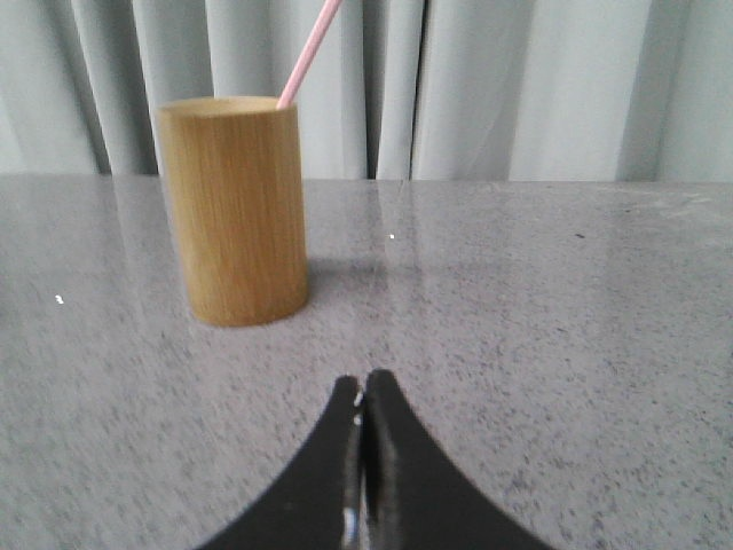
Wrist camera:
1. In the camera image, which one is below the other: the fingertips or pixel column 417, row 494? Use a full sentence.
In the camera image, pixel column 417, row 494 is below the fingertips.
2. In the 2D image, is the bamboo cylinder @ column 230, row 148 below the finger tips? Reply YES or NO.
NO.
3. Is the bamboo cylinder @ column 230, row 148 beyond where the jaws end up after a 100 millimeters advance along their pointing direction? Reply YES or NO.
YES
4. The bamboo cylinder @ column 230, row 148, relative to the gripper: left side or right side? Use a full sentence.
To center on the bamboo cylinder @ column 230, row 148, the arm must translate left.
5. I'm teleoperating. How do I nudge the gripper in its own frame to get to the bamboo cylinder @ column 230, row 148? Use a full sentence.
Using the gripper's own axes, the move from the fingertips to the bamboo cylinder @ column 230, row 148 is 76 millimeters left, 21 millimeters up and 212 millimeters forward.
